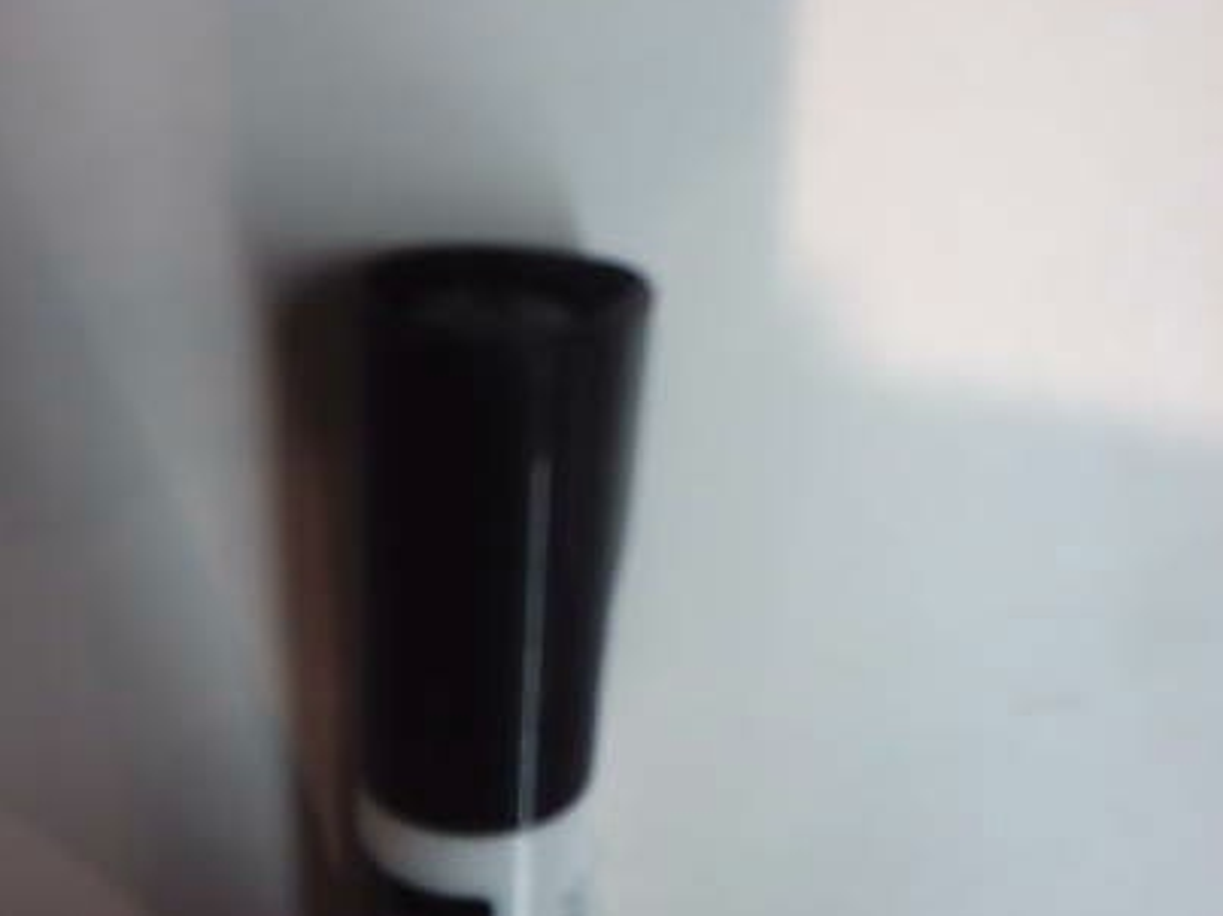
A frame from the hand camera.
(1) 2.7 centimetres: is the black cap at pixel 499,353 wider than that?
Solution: nope
